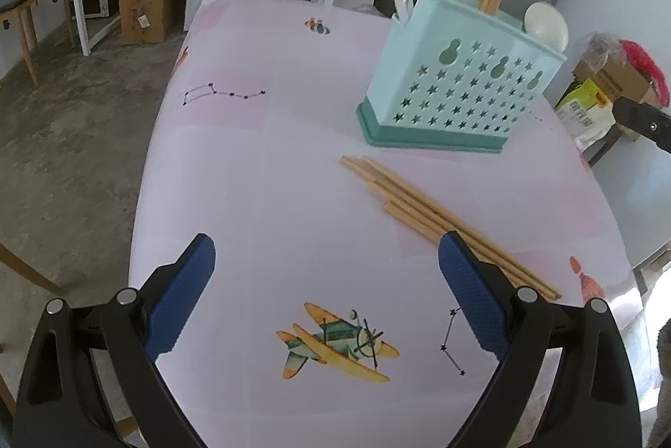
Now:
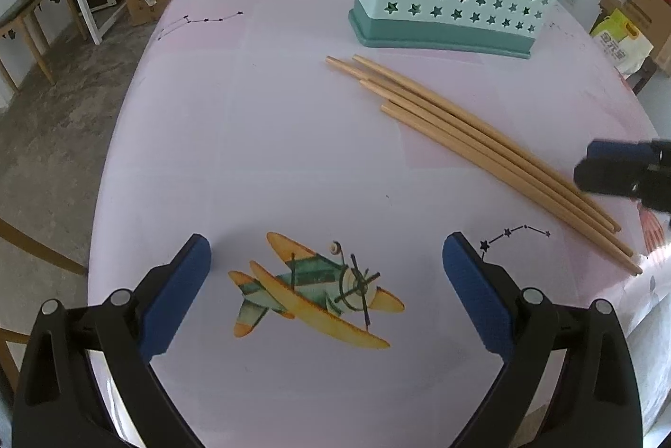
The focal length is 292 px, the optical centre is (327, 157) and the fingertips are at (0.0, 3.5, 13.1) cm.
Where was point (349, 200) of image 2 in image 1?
[361, 281]
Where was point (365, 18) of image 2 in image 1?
[373, 121]
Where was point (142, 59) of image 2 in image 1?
[162, 115]
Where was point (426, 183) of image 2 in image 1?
[415, 268]
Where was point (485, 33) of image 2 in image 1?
[468, 136]
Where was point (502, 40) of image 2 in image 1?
[480, 140]
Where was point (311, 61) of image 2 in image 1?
[325, 157]
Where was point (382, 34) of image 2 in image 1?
[386, 137]
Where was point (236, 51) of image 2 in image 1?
[259, 135]
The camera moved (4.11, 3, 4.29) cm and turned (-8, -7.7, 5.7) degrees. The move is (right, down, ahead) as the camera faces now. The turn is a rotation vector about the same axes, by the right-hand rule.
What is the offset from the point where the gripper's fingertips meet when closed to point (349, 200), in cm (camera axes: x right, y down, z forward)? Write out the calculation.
Match in image 1: (361, 281)
Lens distortion: small
Corrected for the turn = (361, 281) rotated by (8, 7.7, -5.7) degrees = (409, 232)
Shift in x = 409 - 349 = 60 px
Pixels from centre = 409 - 327 = 82 px
Depth = (focal length × move right - pixels from centre × move ahead) / shift = (292 × 4.11 - 82 × 4.29) / 60 = (1200.12 - 351.78) / 60 = 848.34 / 60 = 14.1 cm
Right of the camera = (x - centre x) × depth / focal length = (349 - 327) × 14.1 / 292 = 1.1 cm
Down from the camera = (y - centre y) × depth / focal length = (200 - 157) × 14.1 / 292 = 2.1 cm
Offset = (right, down, depth) - fingertips = (1.1, 2.1, 14.1) - (0.0, 3.5, 13.1) = (1.1, -1.4, 1.0) cm
Between the fingers? maybe
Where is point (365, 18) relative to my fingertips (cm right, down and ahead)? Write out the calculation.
Match in image 1: (373, 121)
Lens distortion: too large to triangulate
Depth by eye ≈ 19.5 cm
Right of the camera ≈ 2.7 cm
Down from the camera ≈ -10.1 cm
Offset = (right, down, depth) - fingertips = (2.7, -10.1, 19.5) - (0.0, 3.5, 13.1) = (2.7, -13.6, 6.4) cm
Between the fingers? no
